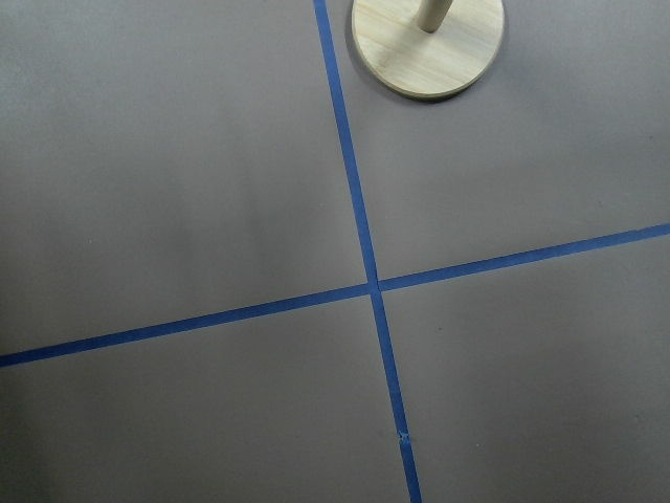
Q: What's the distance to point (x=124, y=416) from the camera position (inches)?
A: 16.3
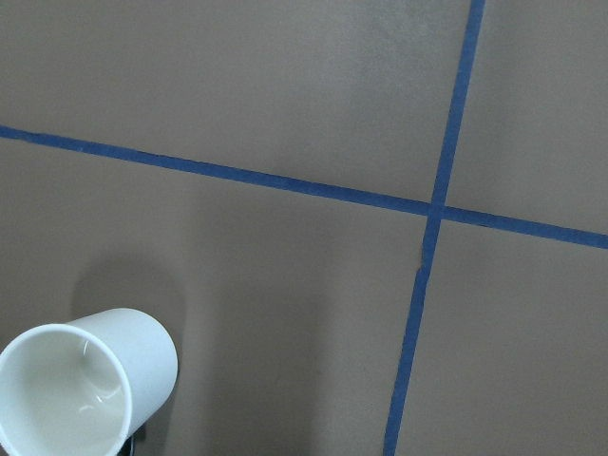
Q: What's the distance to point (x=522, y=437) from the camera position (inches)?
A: 12.7
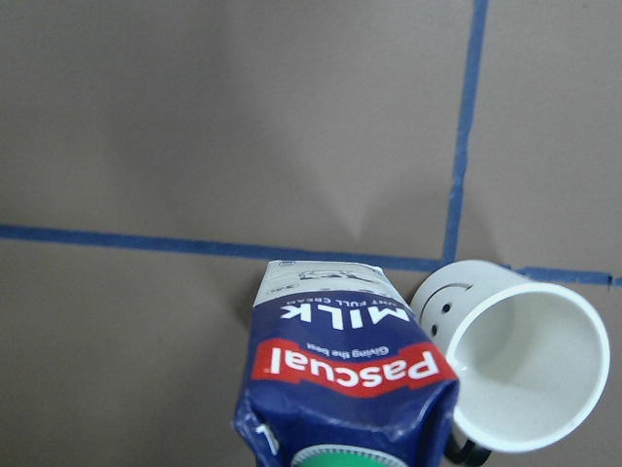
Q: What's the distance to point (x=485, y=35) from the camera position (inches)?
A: 11.9
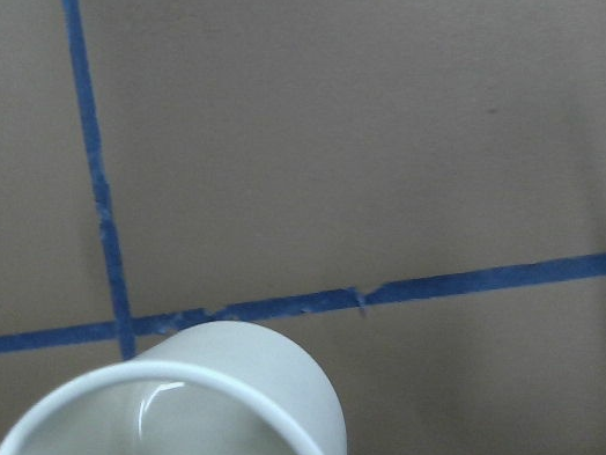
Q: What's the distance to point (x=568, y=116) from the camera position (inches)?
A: 9.2
